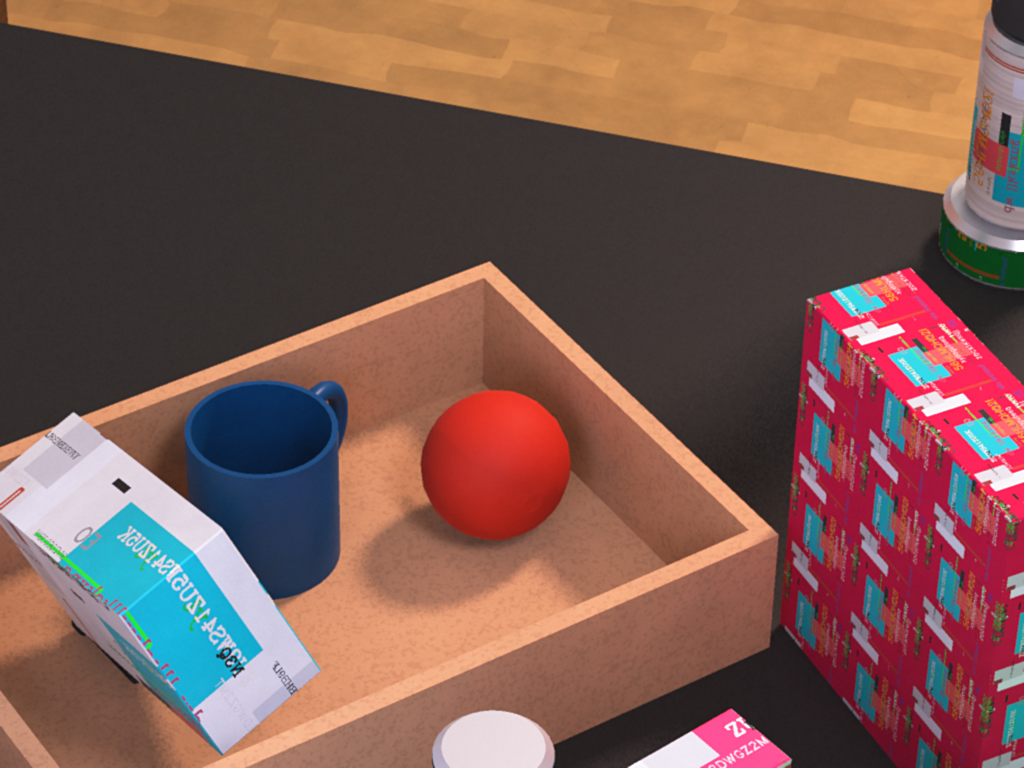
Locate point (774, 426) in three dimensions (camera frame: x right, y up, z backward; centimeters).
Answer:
(14.1, -2.3, -193.4)

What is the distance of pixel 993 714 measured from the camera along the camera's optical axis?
1.637m

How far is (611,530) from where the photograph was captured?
1.862 m

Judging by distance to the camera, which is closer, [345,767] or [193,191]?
[345,767]

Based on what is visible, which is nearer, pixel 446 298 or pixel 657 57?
pixel 446 298

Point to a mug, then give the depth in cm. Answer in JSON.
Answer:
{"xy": [274, 506], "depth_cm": 177.8}

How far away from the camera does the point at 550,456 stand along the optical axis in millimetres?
1817

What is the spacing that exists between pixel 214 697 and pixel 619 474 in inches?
11.85

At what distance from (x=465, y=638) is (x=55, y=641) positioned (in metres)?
0.204

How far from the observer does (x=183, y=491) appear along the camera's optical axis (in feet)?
6.137

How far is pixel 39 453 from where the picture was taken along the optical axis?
1732mm

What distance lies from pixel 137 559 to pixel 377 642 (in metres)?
0.202

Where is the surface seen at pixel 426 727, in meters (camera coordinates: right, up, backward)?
(-0.040, -0.161, -1.681)

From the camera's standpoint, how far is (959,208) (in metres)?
2.032

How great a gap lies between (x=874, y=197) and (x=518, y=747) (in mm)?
642

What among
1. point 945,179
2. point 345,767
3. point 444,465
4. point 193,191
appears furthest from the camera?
point 945,179

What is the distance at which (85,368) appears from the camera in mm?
1964

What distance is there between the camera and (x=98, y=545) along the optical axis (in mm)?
1650
